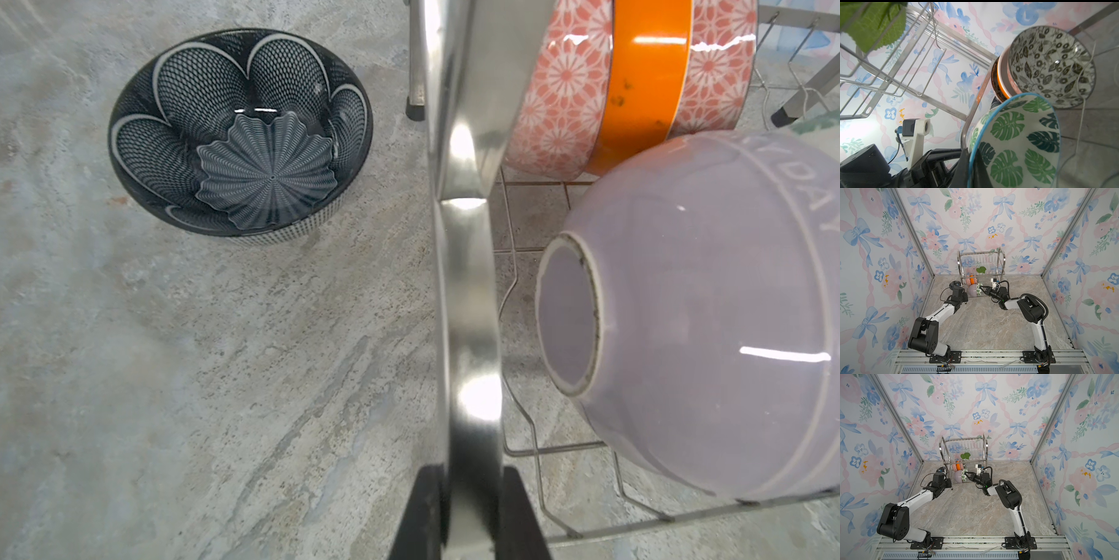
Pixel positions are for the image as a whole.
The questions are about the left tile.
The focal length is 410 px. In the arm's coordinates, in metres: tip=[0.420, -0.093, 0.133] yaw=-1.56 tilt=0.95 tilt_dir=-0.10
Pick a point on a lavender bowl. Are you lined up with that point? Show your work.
Lavender bowl: pixel (725, 320)
Going straight down, the gripper lands at: (472, 490)
Gap right in the picture: about 0.061 m
Gap up in the picture: about 0.034 m
Picture right, in the arm's axes = (cos(yaw), sin(yaw)) = (cos(-1.56), sin(-1.56)) = (0.011, -1.000)
Picture up, in the arm's axes = (-sin(yaw), cos(yaw)) = (1.000, 0.011)
Move = gap right * picture right + gap up * picture up = 0.061 * (0.011, -1.000) + 0.034 * (1.000, 0.011) = (0.035, -0.061) m
New position = tip + move = (0.420, -0.093) + (0.035, -0.061) = (0.455, -0.154) m
Distance to move = sqrt(0.035^2 + (-0.061)^2) = 0.070 m
Lined up (within 0.02 m)? 0.070 >= 0.02, so no
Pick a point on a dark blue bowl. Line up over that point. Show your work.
Dark blue bowl: pixel (241, 135)
Going straight down, the gripper lands at: (472, 490)
Gap right in the picture: about -0.119 m
Gap up in the picture: about 0.167 m
Picture right, in the arm's axes = (cos(yaw), sin(yaw)) = (cos(-1.56), sin(-1.56)) = (0.011, -1.000)
Picture up, in the arm's axes = (-sin(yaw), cos(yaw)) = (1.000, 0.011)
Move = gap right * picture right + gap up * picture up = -0.119 * (0.011, -1.000) + 0.167 * (1.000, 0.011) = (0.166, 0.121) m
New position = tip + move = (0.420, -0.093) + (0.166, 0.121) = (0.586, 0.028) m
Distance to move = sqrt(0.166^2 + 0.121^2) = 0.205 m
Lined up already (within 0.02 m)? 0.205 >= 0.02, so no
